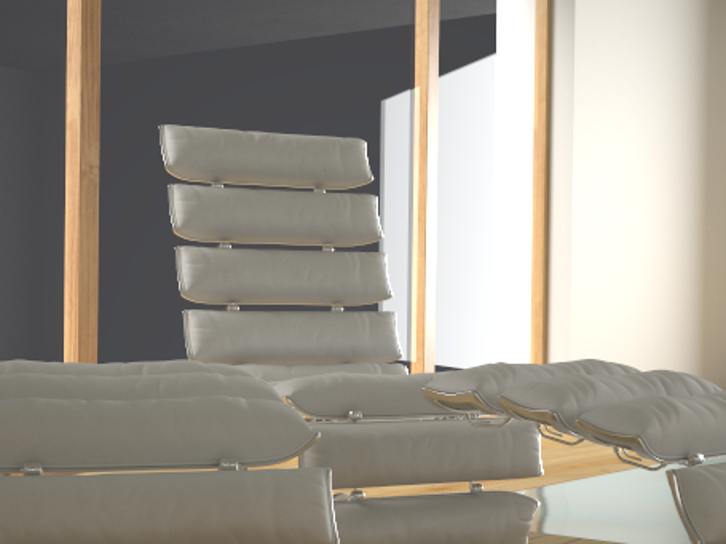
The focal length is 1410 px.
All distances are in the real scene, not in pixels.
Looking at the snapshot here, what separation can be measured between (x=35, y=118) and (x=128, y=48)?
0.46m

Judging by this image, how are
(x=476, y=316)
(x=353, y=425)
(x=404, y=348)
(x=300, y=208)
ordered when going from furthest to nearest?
(x=476, y=316) → (x=404, y=348) → (x=300, y=208) → (x=353, y=425)

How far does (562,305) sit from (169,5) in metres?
2.68

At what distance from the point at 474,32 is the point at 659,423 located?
423cm

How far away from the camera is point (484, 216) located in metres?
6.28

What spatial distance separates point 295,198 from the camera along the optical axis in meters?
3.50

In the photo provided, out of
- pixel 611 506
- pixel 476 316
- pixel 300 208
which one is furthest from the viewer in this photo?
pixel 476 316

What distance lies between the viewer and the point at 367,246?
5.59 metres

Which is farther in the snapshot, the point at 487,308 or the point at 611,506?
the point at 487,308

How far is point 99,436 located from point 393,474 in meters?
0.88

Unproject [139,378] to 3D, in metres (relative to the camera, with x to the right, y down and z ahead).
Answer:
(-0.36, 0.17, 2.25)

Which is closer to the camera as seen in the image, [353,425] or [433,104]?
[353,425]

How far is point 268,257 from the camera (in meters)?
3.41

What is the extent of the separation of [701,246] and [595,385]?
18.5 ft

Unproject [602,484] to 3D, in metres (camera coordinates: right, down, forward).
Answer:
(0.72, 0.64, 4.25)

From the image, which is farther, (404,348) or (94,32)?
(404,348)

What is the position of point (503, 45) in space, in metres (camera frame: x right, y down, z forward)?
(0.63, -1.02, 6.41)

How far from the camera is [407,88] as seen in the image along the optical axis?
5.81 m

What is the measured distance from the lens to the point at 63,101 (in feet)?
14.3

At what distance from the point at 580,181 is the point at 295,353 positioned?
140 inches

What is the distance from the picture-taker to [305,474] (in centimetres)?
203

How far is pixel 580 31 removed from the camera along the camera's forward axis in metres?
6.67

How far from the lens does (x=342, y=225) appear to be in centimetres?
354
